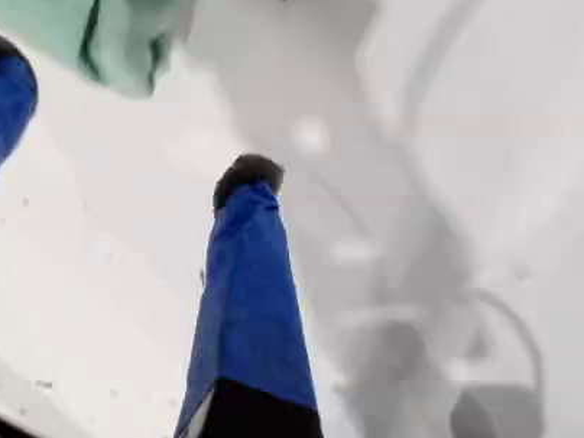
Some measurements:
The depth at pixel (x=424, y=383) is 305 millimeters.
The depth at pixel (x=340, y=31) is 250 millimeters.
The depth at pixel (x=451, y=223) is 270 millimeters.
The depth at pixel (x=406, y=262) is 284 millimeters.
The depth at pixel (x=529, y=29) is 225 millimeters.
The depth at pixel (x=496, y=78) is 237 millimeters.
The camera is separated from pixel (x=20, y=325) by 384 millimeters.
Going straight from pixel (x=529, y=29) to pixel (x=424, y=383) covers 151 millimeters.
